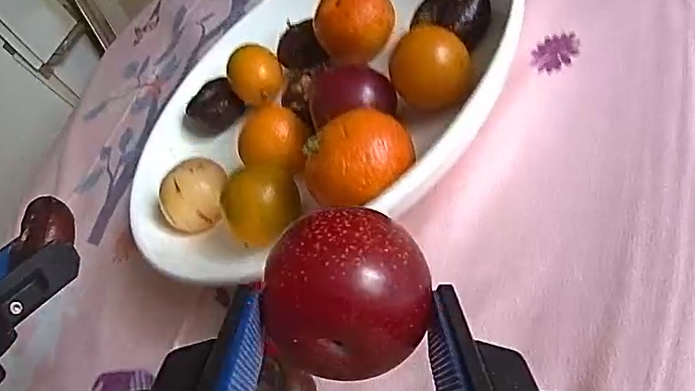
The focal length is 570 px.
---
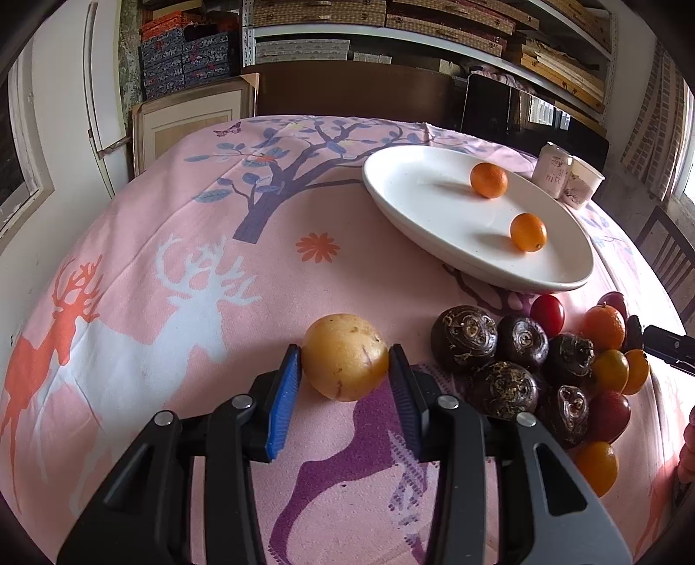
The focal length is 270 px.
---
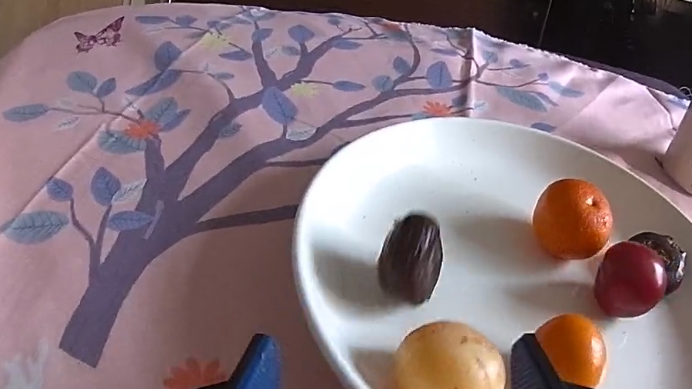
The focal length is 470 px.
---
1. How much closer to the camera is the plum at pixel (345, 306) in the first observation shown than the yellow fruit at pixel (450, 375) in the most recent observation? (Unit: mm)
52 mm
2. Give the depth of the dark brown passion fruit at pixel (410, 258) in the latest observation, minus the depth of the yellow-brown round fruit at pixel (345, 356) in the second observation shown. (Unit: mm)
94 mm
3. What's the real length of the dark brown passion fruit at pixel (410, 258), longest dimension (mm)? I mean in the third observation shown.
41 mm
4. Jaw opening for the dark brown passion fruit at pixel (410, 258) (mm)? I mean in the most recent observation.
29 mm
